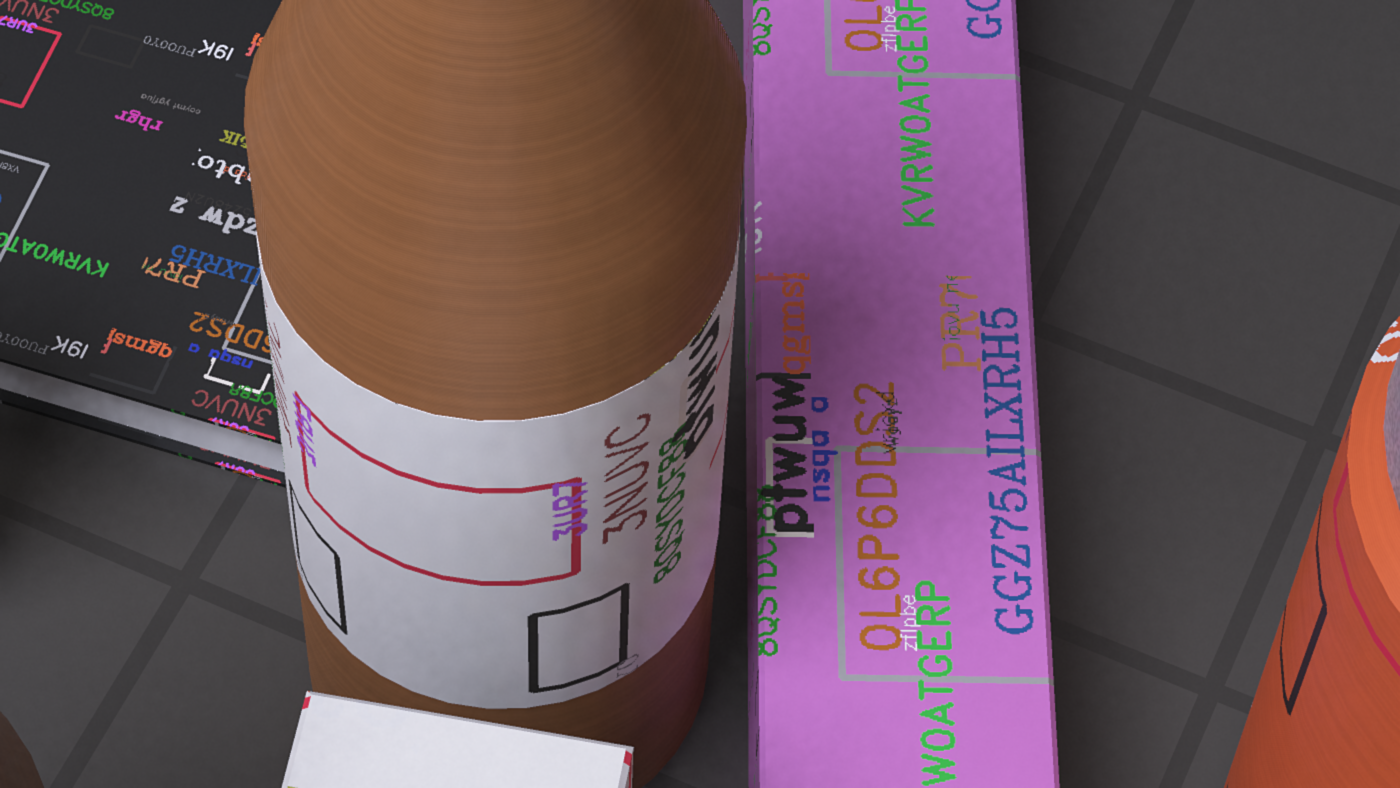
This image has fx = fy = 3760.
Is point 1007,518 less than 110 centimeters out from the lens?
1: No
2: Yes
2
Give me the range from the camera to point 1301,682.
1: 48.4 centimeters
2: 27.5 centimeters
1
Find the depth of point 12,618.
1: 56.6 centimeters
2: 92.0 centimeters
1
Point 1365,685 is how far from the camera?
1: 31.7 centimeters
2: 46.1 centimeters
2
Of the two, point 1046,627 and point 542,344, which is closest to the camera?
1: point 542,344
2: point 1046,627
1
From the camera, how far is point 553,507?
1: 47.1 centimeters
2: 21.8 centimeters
1
